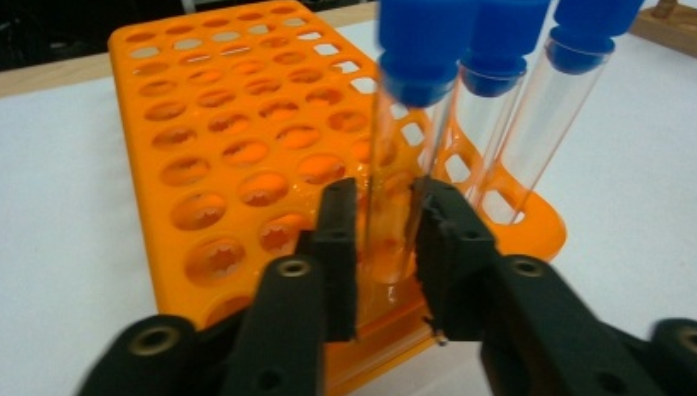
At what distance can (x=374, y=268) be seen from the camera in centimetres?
8.6

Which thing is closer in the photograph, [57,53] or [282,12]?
[282,12]

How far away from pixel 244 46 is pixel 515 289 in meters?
0.203

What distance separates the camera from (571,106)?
93 millimetres

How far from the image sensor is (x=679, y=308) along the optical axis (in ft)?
0.495

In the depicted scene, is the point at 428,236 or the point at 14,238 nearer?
the point at 428,236

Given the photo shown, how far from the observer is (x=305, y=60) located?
7.82 inches

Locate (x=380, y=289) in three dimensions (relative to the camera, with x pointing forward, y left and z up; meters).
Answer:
(0.089, -0.008, -0.022)

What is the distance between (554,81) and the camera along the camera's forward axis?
8.9 cm

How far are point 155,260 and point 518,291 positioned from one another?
10.0 centimetres

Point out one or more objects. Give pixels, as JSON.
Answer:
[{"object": "blue-capped clear tube", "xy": [401, 156]}]

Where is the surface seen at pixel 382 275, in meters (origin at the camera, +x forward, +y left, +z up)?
(0.088, -0.008, -0.018)

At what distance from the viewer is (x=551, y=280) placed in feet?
0.215

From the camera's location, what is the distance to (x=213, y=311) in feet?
0.311

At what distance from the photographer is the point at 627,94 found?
267 millimetres

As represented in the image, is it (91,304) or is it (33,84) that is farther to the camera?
(33,84)

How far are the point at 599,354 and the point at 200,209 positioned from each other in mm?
115

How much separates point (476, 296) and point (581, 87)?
58 millimetres
